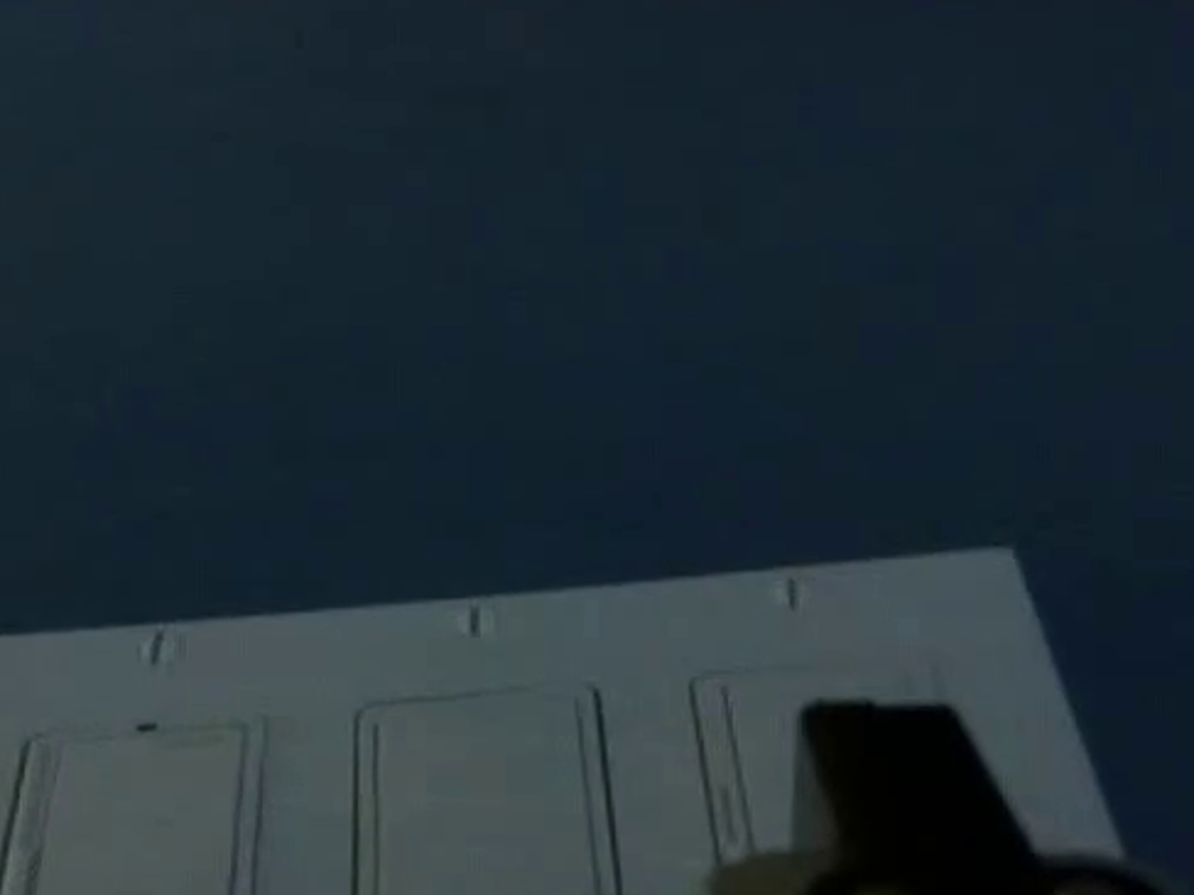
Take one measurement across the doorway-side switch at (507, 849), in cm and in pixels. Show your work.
Physical size ≈ 3.3 cm
Edges: (360, 860), (612, 842)
Apparent size = √((612 - 360)² + (860 - 842)²) = 253 px
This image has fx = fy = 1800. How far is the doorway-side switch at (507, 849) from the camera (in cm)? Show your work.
Distance from the camera = focal length × physical size / apparent size = 1800 × 3.3 / 253 = 23.5 cm
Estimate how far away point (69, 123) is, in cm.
38.3
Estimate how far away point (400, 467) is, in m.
0.292
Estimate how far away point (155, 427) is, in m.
0.305
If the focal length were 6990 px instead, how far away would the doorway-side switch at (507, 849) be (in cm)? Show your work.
Distance from the camera = focal length × physical size / apparent size = 6990 × 3.3 / 253 = 91.2 cm
